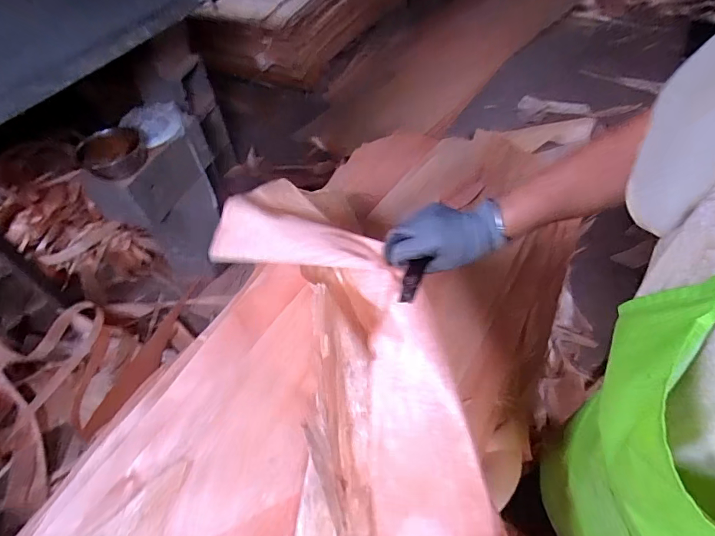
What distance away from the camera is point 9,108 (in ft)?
3.421

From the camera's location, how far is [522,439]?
2.052 ft

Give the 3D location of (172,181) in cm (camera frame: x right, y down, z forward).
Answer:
(-61.6, -28.9, 136.0)

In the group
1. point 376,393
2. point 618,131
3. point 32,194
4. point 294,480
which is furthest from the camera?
point 32,194

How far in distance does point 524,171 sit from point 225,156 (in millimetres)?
1455

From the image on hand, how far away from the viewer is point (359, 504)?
514mm

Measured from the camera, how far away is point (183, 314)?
1.515 m

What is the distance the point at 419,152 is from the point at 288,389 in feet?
2.391

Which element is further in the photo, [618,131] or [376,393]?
[376,393]

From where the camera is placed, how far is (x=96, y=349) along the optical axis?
4.576 ft

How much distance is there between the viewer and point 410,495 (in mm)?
482

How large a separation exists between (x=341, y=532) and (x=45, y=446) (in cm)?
123.9

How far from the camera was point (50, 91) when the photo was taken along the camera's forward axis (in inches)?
41.64

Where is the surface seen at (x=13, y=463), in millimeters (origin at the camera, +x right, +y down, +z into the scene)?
(-1032, 585, 1226)

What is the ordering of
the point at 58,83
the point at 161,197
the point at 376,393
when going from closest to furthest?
1. the point at 376,393
2. the point at 58,83
3. the point at 161,197

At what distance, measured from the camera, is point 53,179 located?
161.2cm

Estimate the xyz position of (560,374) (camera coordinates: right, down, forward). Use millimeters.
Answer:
(601, 316, 1208)

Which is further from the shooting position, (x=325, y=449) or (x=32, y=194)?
(x=32, y=194)

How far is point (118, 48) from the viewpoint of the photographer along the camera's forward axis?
1178 millimetres

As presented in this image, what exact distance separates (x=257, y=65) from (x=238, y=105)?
17.70 inches

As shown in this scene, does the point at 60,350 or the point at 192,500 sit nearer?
the point at 192,500

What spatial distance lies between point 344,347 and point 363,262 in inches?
5.60

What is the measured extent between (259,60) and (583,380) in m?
2.166
